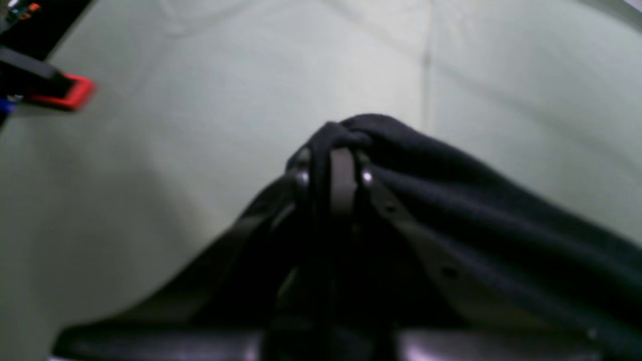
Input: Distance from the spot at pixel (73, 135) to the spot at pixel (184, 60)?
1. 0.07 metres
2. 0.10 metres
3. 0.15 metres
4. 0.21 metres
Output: 2.
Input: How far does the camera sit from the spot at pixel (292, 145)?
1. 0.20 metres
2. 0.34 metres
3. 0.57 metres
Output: 1.
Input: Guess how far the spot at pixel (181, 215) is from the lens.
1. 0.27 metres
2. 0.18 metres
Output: 2.
